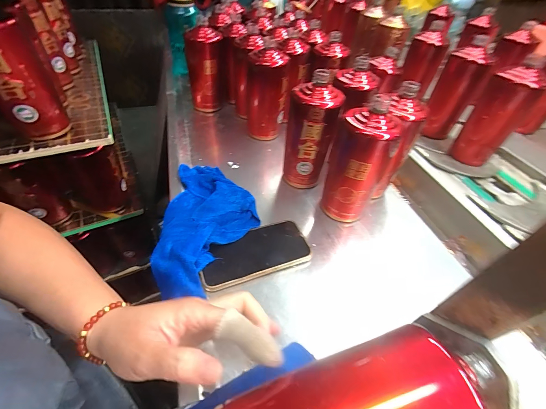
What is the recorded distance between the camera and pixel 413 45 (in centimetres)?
56.7

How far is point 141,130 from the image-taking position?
71.08 inches

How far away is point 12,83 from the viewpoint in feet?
1.19

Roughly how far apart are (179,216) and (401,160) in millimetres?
367

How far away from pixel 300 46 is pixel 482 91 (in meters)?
0.36

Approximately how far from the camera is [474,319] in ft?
0.67

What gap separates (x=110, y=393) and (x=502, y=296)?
0.38 m

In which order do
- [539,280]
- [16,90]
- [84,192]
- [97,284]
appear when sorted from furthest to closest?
1. [84,192]
2. [16,90]
3. [97,284]
4. [539,280]

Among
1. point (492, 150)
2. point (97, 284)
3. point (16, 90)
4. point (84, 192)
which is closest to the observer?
point (97, 284)

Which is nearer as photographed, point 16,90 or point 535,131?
point 16,90

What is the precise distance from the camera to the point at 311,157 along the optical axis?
1.449ft

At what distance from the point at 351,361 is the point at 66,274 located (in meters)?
0.28

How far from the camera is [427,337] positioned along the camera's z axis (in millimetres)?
189

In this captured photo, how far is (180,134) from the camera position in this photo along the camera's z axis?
0.59m

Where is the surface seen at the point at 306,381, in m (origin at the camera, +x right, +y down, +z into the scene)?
(0.024, 0.127, 0.187)

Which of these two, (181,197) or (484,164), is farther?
(484,164)

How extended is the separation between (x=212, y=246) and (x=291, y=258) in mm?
113

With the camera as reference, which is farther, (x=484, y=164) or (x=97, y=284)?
(x=484, y=164)

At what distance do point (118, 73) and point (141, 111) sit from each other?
1.112 feet

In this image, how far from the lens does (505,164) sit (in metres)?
0.53

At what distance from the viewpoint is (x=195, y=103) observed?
2.222 feet

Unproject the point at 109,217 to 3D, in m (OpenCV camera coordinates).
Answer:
(-0.379, 0.031, 0.607)

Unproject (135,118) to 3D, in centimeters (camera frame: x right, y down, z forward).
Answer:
(-96.0, -60.1, 182.8)
